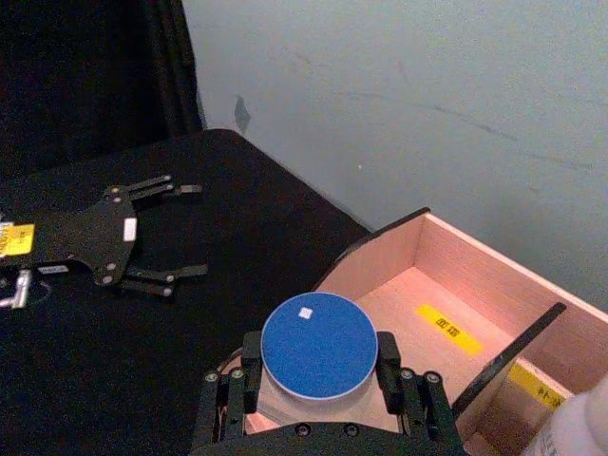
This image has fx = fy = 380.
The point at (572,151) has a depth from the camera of 26.2 cm.
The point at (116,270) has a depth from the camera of 26.4 cm.
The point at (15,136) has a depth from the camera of 70.5 cm.
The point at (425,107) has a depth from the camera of 35.5 cm.
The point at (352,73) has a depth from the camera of 42.1 cm.
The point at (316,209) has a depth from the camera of 53.7 cm.
